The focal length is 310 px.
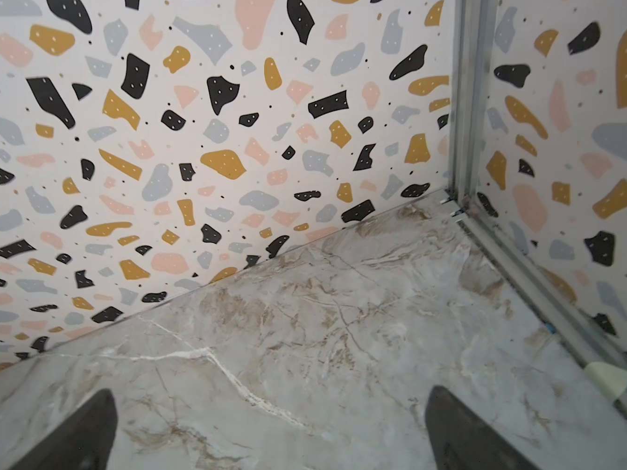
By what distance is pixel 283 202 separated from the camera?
49.6cm

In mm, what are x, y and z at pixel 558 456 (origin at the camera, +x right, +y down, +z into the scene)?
(213, 183, 317)

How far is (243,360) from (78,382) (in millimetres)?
299

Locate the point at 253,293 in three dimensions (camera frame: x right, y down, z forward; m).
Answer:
(-0.100, 0.088, 0.504)

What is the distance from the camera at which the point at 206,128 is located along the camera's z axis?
385mm

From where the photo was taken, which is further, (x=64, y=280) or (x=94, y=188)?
(x=64, y=280)

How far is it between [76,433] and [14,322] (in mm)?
652

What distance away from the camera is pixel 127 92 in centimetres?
33.2

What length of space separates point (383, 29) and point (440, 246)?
0.910ft

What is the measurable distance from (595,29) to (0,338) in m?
0.907

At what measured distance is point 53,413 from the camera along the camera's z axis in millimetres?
456

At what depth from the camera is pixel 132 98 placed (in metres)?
0.337

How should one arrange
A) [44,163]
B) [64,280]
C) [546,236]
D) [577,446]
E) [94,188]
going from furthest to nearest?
[64,280] → [546,236] → [94,188] → [44,163] → [577,446]

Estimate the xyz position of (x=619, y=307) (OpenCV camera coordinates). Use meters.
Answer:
(0.314, 0.069, 0.377)

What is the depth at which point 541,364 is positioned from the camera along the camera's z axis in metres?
0.363

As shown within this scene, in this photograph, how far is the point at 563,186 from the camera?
0.383m

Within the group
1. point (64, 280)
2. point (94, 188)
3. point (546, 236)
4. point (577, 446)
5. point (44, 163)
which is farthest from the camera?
point (64, 280)

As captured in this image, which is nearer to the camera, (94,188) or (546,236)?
(94,188)

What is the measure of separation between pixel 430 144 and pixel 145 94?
40.2cm

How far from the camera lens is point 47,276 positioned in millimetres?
461

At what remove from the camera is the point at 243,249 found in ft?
1.767

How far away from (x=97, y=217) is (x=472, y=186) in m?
0.579
